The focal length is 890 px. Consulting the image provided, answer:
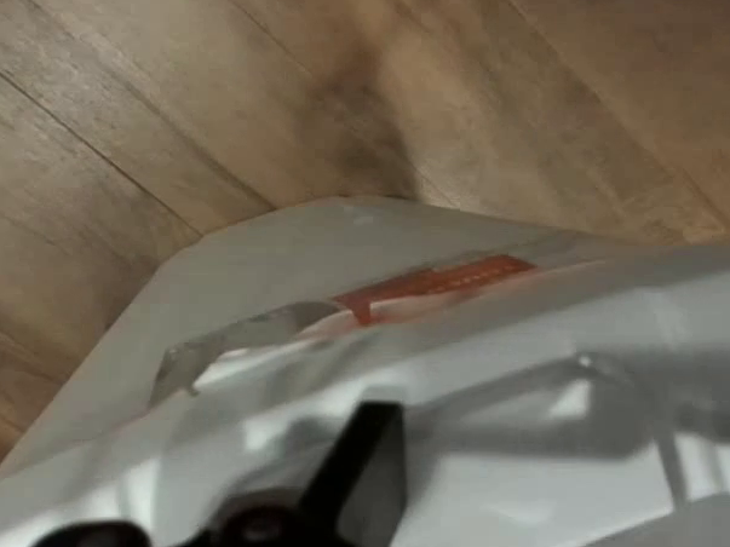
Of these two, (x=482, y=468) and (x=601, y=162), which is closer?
(x=482, y=468)

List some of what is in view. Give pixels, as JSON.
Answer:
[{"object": "orange label", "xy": [436, 281]}]

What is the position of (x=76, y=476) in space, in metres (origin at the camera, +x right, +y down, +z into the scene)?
(-0.052, 0.037, 0.166)

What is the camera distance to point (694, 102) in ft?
2.44

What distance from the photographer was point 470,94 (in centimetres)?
71.4

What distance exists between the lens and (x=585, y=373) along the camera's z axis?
0.527 feet

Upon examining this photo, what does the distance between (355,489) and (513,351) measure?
0.05 m

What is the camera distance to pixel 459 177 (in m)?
0.72

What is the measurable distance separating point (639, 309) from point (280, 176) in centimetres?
56.4

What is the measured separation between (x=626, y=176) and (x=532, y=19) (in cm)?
15.2

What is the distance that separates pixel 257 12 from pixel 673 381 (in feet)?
1.91

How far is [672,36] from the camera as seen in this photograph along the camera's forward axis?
732 millimetres

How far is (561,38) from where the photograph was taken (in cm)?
71.7

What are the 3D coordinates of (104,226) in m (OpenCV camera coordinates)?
(-0.195, -0.034, 0.706)

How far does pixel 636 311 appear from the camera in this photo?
0.16 m

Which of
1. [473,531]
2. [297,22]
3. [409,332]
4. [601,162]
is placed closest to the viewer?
[473,531]

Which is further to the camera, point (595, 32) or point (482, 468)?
point (595, 32)

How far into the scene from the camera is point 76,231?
70.4 cm
